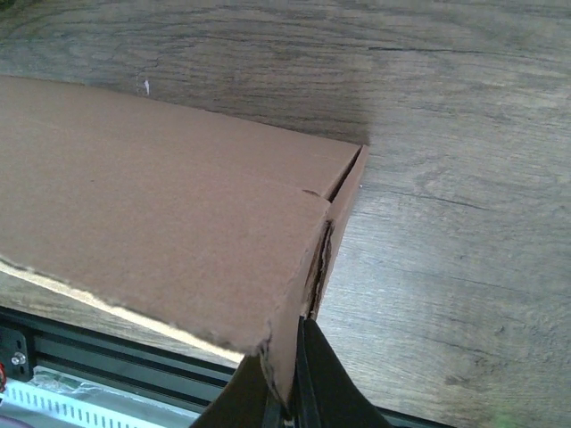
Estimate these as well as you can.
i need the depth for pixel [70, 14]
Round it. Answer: Estimated at 31 cm.
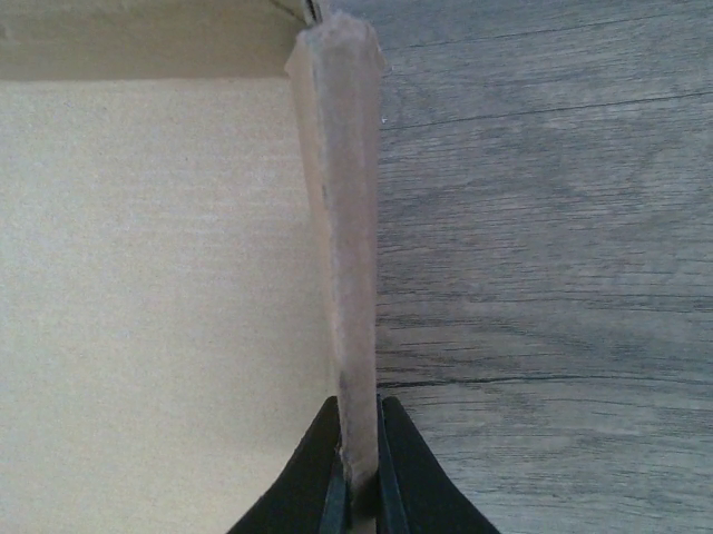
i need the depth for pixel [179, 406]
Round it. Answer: Estimated at 17 cm.
